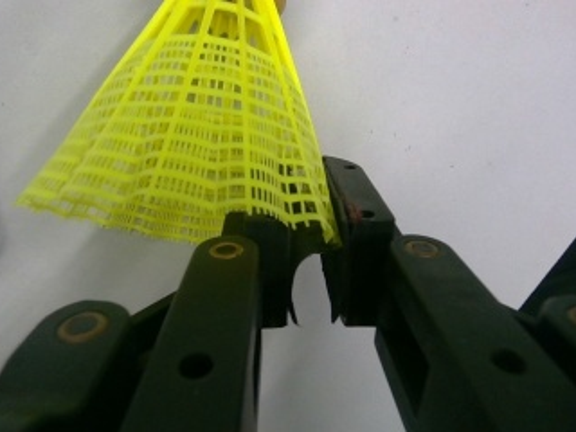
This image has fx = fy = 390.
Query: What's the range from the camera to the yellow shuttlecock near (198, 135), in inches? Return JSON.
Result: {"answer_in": 3.3}
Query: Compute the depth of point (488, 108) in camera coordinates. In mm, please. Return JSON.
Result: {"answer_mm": 127}
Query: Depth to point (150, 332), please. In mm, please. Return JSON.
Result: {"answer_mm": 66}
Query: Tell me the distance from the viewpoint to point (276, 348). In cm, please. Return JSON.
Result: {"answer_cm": 11.9}
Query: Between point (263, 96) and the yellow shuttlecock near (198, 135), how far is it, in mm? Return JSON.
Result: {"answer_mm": 17}
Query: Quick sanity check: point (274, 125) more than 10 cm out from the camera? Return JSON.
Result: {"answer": false}
